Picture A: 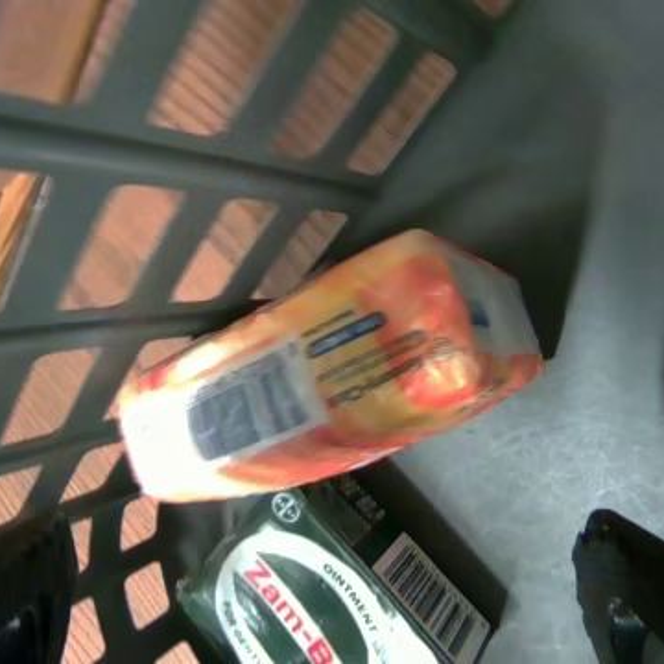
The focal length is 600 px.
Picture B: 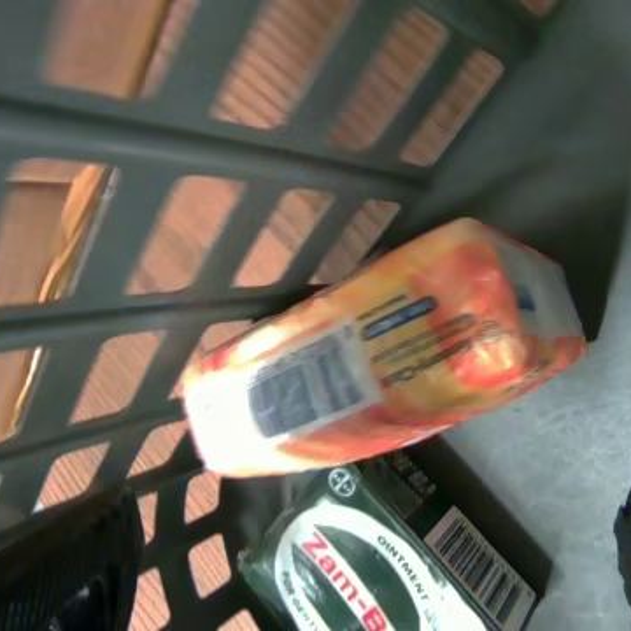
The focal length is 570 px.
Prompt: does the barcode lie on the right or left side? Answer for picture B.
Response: right

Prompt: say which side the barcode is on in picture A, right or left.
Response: right

